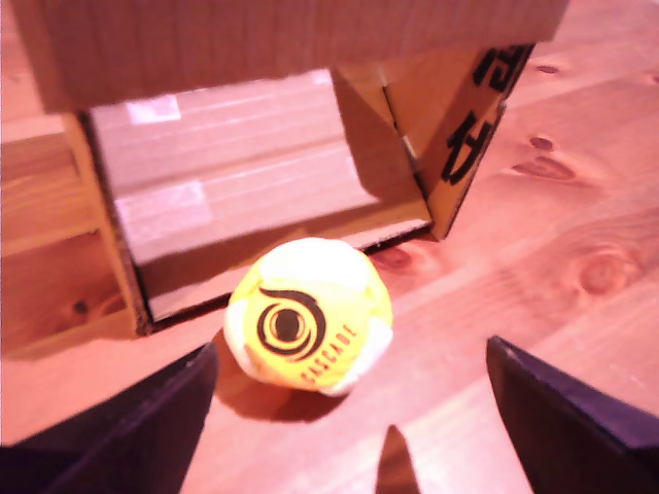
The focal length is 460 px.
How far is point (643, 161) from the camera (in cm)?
30.3
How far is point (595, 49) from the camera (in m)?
0.403
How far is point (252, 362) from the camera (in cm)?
14.4
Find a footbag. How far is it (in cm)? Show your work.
Location: (306, 316)
Edges: (232, 297), (392, 329)
Apparent span = √((392 − 232)² + (329 − 297)²) = 163 px
Real span ≈ 5.4 cm
Depth = focal length × real span ÷ apparent span = 460 × 5.4 ÷ 163 = 15.2 cm
